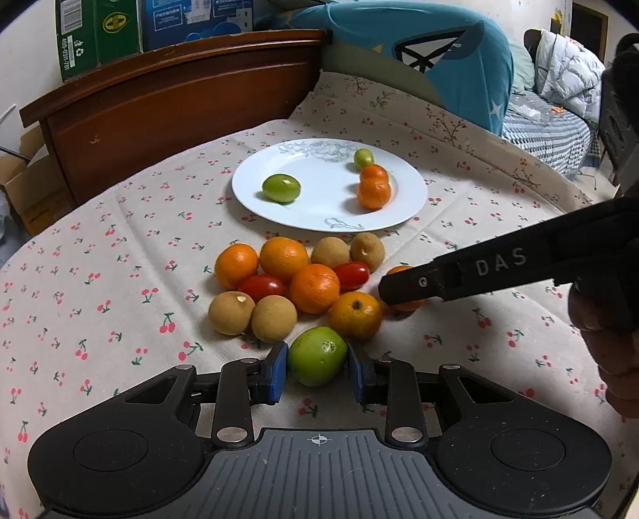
Operator: Which half of the photo, right or left, would you crop off to get rid of the part of the brown wooden headboard at (138,110)?
Robot: Left.
Operator: In a top-to-bottom list of what's in the photo, would the green fruit at (318,353) be placed after the small orange at (236,264)?
Robot: Yes.
Operator: Ranked by vertical place in the image, with rank 1 nearest the top edge, which of the small orange at (236,264) or the green fruit at (318,353) has the higher-numbered rank?
Robot: The green fruit.
